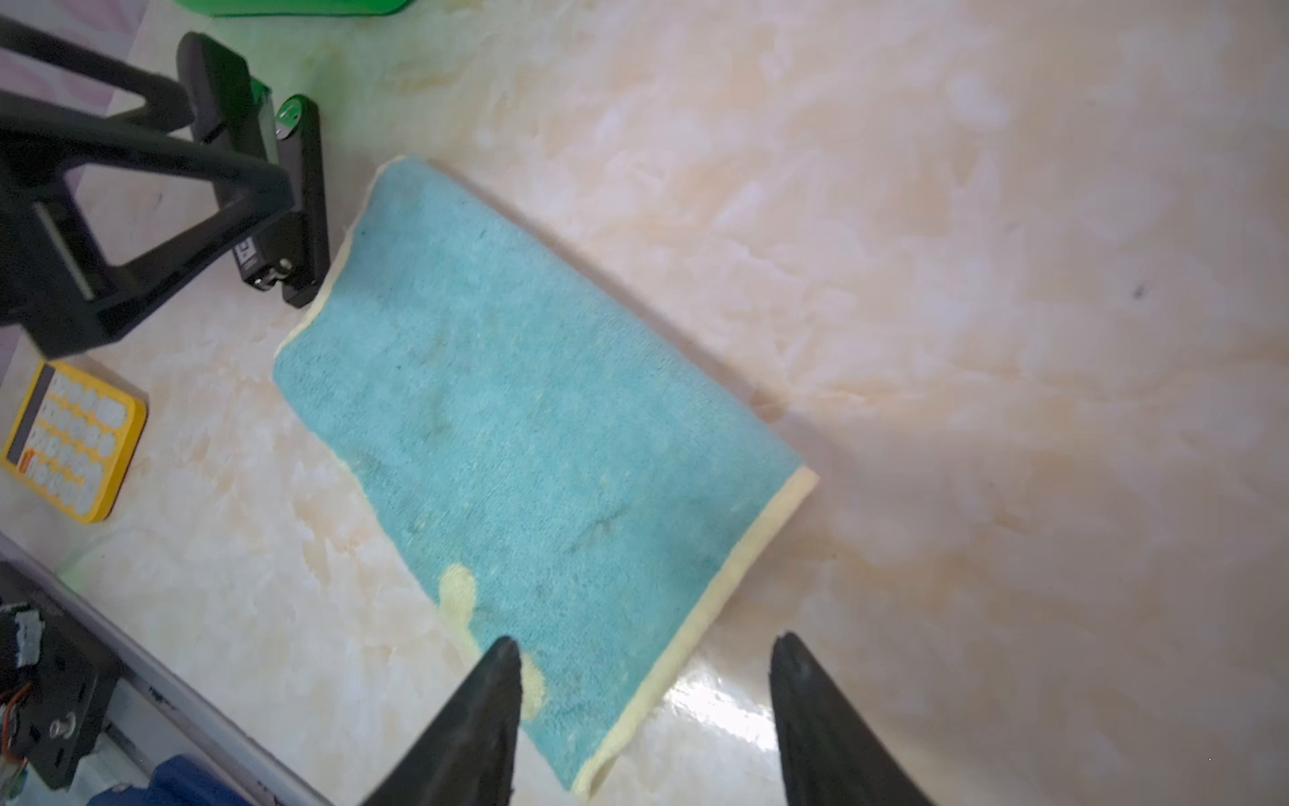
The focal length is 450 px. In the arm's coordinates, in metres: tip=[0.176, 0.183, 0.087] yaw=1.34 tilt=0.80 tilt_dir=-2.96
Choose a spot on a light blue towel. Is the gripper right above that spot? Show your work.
Light blue towel: pixel (579, 491)
Going straight down, the gripper lands at: (700, 615)
Offset right in the image ≈ -0.046 m
Offset up in the image ≈ 0.038 m
Image right, in the arm's axes = (cos(yaw), sin(yaw)) = (cos(1.34), sin(1.34)) = (0.229, 0.973)
Image up, in the arm's axes = (-sin(yaw), cos(yaw)) = (-0.973, 0.229)
Move = offset right · image right + offset up · image up = -0.046 · (0.229, 0.973) + 0.038 · (-0.973, 0.229) = (-0.048, -0.036) m
New position = tip + move = (0.176, 0.183) + (-0.048, -0.036) = (0.128, 0.147) m
Distance to move = √((-0.048)² + (-0.036)²) = 0.060 m
Lined up (within 0.02 m)? 0.060 ≥ 0.02, so no
